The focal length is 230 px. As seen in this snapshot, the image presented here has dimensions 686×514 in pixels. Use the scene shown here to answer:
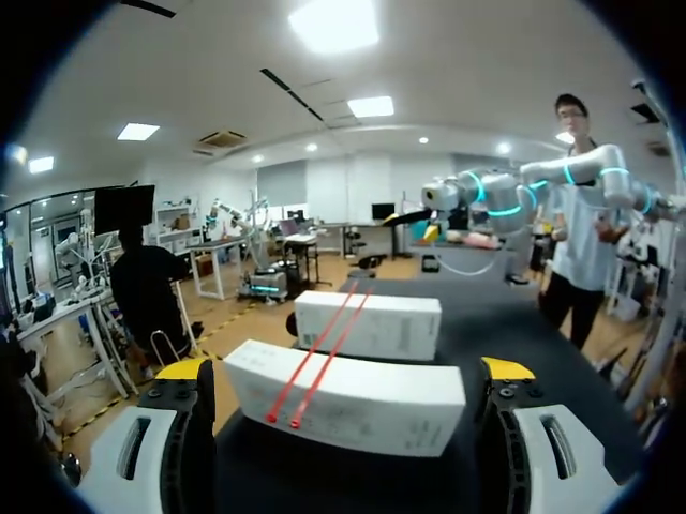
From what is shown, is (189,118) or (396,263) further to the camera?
(396,263)

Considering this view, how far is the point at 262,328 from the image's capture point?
2.07 m

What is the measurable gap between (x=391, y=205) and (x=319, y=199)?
5.704 ft

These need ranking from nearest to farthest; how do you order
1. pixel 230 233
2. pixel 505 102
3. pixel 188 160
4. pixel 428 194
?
pixel 428 194 < pixel 505 102 < pixel 188 160 < pixel 230 233

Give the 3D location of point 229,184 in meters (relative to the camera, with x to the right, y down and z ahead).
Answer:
(-2.997, -2.041, 4.956)

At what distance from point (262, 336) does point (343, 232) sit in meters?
3.46

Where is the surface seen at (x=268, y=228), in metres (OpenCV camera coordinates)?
(-1.146, -0.525, 3.111)

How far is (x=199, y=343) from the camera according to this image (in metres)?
1.69

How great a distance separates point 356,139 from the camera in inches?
154.88

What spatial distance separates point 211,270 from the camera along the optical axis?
417.1cm

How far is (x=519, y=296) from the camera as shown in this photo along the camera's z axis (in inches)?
25.97

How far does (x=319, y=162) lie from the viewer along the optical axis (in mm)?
5058

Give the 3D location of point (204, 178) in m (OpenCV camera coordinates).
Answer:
(-3.318, -2.004, 4.202)

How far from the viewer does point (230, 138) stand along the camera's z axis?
10.616 ft

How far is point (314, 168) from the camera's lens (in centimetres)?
512.0

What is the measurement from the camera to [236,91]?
183.2 centimetres

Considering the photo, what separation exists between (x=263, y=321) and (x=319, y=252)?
3453mm

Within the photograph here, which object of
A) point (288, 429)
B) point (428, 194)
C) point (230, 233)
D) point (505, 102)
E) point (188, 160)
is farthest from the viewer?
point (230, 233)

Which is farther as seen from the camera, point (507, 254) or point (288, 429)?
point (507, 254)

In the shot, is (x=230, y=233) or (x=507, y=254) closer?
(x=507, y=254)

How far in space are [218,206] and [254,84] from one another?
4.988 feet

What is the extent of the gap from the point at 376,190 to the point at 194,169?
424.3 cm

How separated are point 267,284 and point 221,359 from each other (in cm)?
125.3
